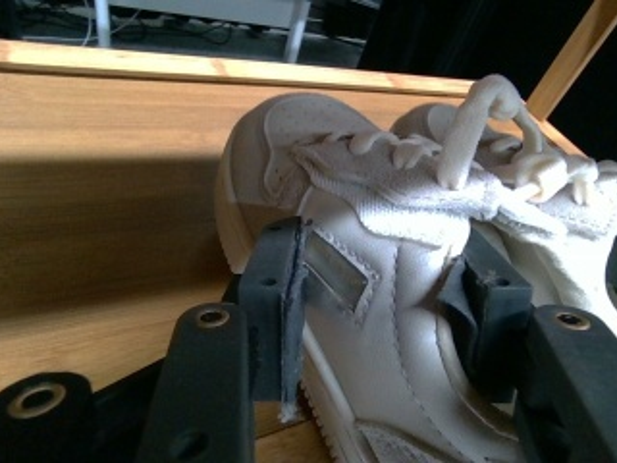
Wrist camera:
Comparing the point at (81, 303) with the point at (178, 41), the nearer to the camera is the point at (81, 303).
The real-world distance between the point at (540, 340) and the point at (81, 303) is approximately 12.8 cm.
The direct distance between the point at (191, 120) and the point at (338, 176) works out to 13.8 cm.
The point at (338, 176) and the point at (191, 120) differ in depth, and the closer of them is the point at (338, 176).
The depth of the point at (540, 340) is 6.3 cm.
